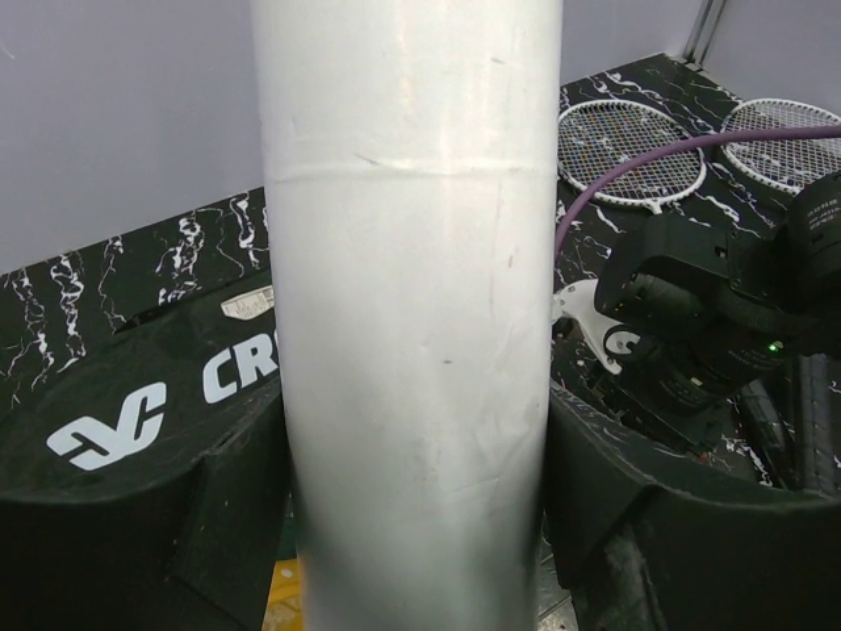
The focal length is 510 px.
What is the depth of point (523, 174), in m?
0.095
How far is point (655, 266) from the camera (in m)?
0.280
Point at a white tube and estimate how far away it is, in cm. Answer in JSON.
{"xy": [410, 111], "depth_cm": 8.5}
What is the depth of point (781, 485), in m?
0.073
